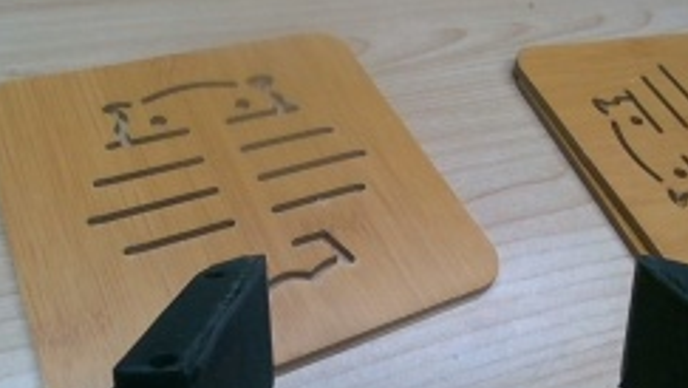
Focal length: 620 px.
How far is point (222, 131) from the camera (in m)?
0.220
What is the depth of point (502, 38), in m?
0.291
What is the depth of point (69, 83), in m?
0.222
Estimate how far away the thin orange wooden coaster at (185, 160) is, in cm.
20.0
